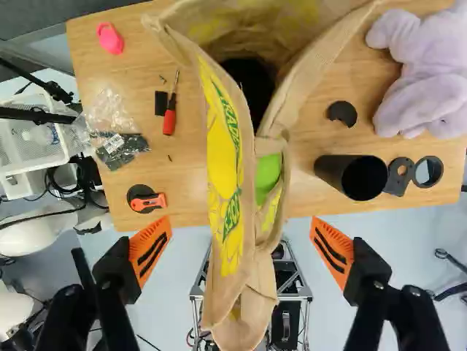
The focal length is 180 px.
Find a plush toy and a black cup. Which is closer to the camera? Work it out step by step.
Plush toy: at (427, 99), depth: about 31.4 cm
Black cup: at (359, 175), depth: about 37.5 cm
Compare the depths: 31.4 < 37.5
Closer to the camera: plush toy
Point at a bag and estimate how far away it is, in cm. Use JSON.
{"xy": [203, 33], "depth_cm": 20.7}
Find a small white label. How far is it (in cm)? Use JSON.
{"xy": [115, 142], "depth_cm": 46.6}
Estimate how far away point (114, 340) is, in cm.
7.8
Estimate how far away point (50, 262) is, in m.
1.42
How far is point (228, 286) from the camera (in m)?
0.26
